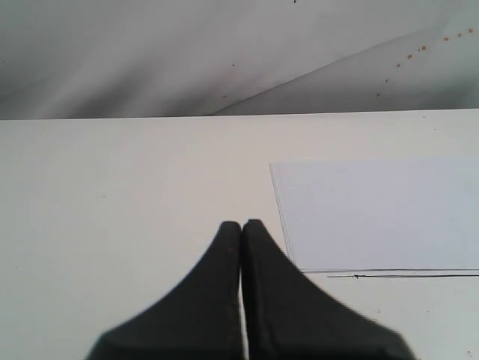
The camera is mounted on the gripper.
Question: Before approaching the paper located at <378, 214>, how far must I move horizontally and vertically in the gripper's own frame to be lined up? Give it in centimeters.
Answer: Move 16.8 centimeters to the right and 14.2 centimeters down.

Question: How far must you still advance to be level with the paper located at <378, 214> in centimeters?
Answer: 29.7 centimeters ahead.

